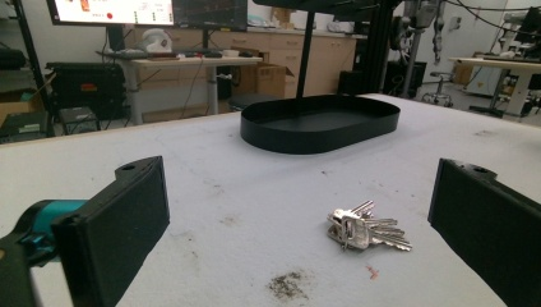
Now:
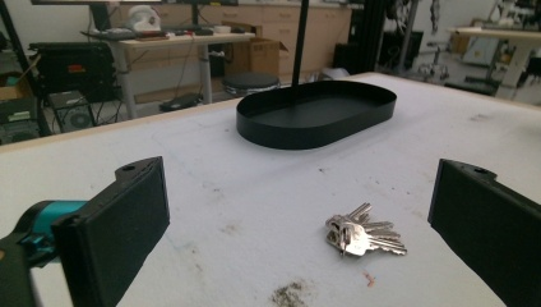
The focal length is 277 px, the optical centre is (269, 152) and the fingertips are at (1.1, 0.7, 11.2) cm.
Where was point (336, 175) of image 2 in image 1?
[339, 178]
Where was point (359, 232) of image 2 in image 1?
[361, 225]
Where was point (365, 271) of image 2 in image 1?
[368, 265]
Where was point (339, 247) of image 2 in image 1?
[341, 240]
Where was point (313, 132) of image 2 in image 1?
[316, 138]
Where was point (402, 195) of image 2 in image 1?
[406, 197]
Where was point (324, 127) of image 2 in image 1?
[328, 133]
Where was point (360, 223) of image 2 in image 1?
[363, 218]
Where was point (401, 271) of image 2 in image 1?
[405, 266]
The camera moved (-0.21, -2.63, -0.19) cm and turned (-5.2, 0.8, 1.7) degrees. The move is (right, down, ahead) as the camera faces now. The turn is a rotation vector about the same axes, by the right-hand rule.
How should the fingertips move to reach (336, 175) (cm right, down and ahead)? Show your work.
In image 1: (339, 178)
Lens distortion: small
Corrected for the turn = (339, 178) rotated by (5.2, -0.8, -1.7) degrees = (335, 151)
Disparity in y = 151 - 175 = -24 px
Pixels from centre = 151 - 152 = -1 px
Depth = (focal length · move down - pixels from centre · move ahead) / disparity = (277 · (-2.63) - (-1) · (-0.19)) / (-24) = (-728.51 - 0.19) / (-24) = -728.7 / (-24) = 30.4 cm
Right of the camera = (x - centre x) · depth / focal length = (336 - 269) · 30.4 / 277 = 7.4 cm
Down from the camera = (y - centre y) · depth / focal length = (175 - 152) · 30.4 / 277 = 2.5 cm
Offset = (right, down, depth) - fingertips = (7.4, 2.5, 30.4) - (1.1, 0.7, 11.2) = (6.3, 1.8, 19.2) cm
Between the fingers? no
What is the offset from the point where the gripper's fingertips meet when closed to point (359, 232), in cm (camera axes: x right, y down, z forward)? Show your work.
In image 1: (361, 225)
Lens distortion: small
Corrected for the turn = (361, 225) rotated by (5.2, -0.8, -1.7) degrees = (357, 196)
Disparity in y = 196 - 232 = -36 px
Pixels from centre = 196 - 152 = 44 px
Depth = (focal length · move down - pixels from centre · move ahead) / disparity = (277 · (-2.63) - 44 · (-0.19)) / (-36) = (-728.51 - (-8.36)) / (-36) = -720.15 / (-36) = 20.0 cm
Right of the camera = (x - centre x) · depth / focal length = (359 - 269) · 20.0 / 277 = 6.5 cm
Down from the camera = (y - centre y) · depth / focal length = (232 - 152) · 20.0 / 277 = 5.8 cm
Offset = (right, down, depth) - fingertips = (6.5, 5.8, 20.0) - (1.1, 0.7, 11.2) = (5.4, 5.1, 8.8) cm
Between the fingers? no
